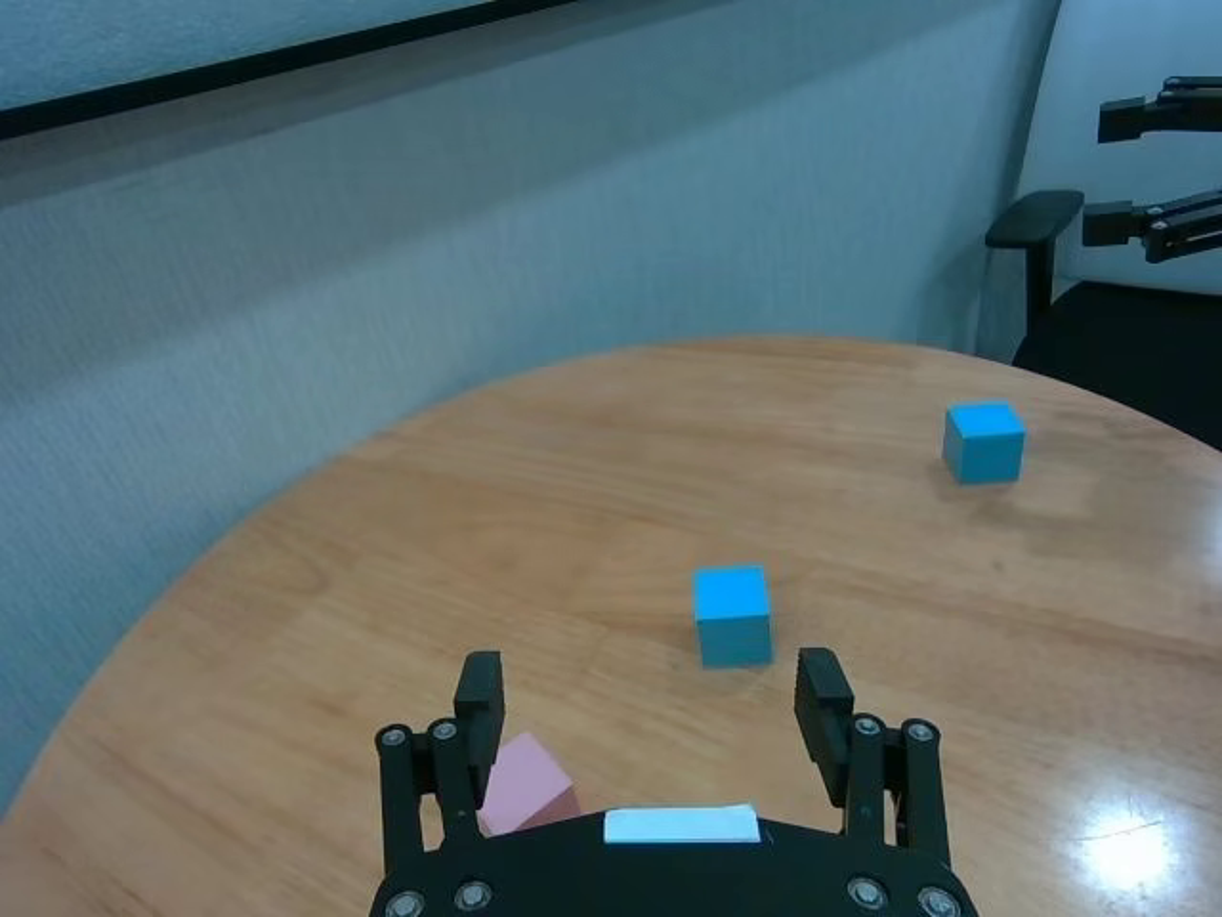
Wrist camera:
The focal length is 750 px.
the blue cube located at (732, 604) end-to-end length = 4.1 centimeters
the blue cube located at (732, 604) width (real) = 2.9 centimeters
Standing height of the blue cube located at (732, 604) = 3.0 centimeters
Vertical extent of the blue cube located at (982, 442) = 3.0 centimeters
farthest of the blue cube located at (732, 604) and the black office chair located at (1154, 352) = The black office chair
